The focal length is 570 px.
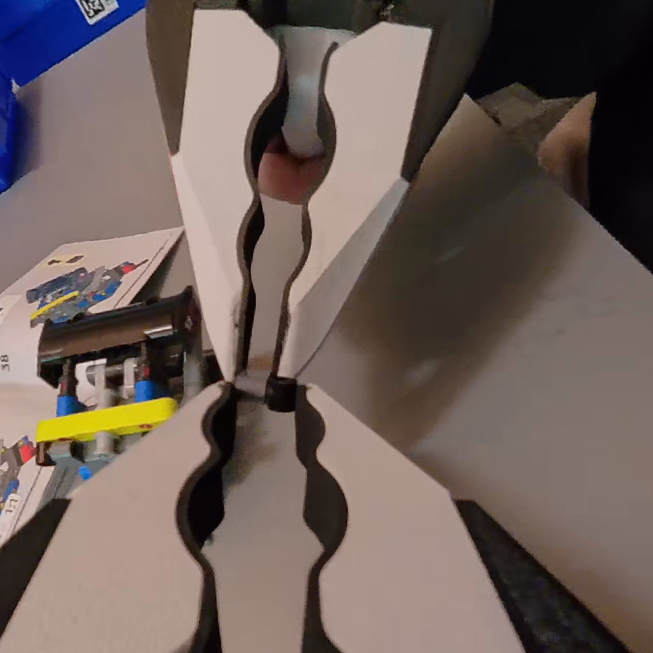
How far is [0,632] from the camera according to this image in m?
0.061

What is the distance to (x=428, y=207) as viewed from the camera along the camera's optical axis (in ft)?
0.997

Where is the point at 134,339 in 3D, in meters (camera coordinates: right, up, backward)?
(-0.070, -0.007, -0.200)

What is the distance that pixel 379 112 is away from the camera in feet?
0.547

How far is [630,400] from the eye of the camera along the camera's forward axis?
0.204 meters

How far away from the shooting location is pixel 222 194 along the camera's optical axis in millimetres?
160

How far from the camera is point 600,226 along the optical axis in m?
0.260

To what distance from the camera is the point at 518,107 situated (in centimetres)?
145.9

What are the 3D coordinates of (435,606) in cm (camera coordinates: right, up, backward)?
(1.5, -3.9, -7.3)

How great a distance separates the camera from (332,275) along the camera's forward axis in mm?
156

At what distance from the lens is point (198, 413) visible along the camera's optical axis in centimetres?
11.6

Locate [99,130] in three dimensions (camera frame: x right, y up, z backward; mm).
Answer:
(-196, 157, -506)
